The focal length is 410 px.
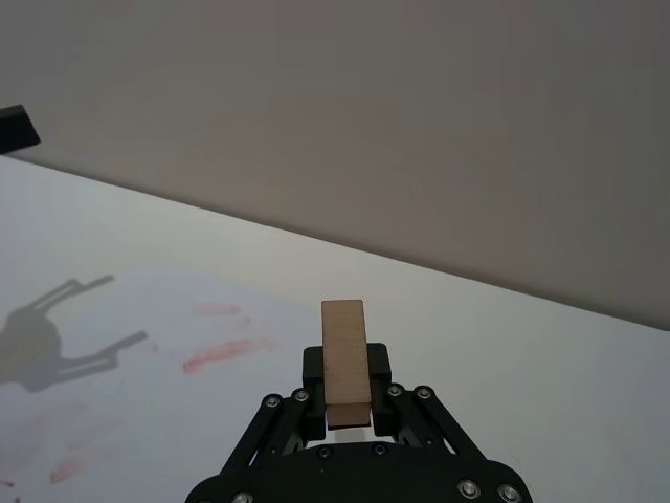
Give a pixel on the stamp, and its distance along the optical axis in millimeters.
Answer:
[343, 359], 160 millimeters

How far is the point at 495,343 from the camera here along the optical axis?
0.35 m

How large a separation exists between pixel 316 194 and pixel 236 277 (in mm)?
119

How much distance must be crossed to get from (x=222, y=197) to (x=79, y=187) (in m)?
0.18

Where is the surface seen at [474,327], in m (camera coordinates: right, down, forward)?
(0.127, 0.067, 0.367)

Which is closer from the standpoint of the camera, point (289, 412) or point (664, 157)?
point (289, 412)

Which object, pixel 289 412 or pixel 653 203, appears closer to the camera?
pixel 289 412

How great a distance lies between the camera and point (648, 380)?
0.33m

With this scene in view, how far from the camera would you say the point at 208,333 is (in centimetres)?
35.8

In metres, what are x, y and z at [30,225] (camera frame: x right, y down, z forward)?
(-0.342, -0.029, 0.463)

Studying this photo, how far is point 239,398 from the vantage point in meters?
0.31

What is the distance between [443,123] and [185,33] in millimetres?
247

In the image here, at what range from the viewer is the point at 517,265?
39.4 cm

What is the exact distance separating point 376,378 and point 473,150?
0.25 meters

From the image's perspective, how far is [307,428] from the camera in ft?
0.47

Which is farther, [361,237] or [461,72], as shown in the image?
[361,237]

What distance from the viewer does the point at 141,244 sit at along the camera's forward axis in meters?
0.44

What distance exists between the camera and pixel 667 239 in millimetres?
324
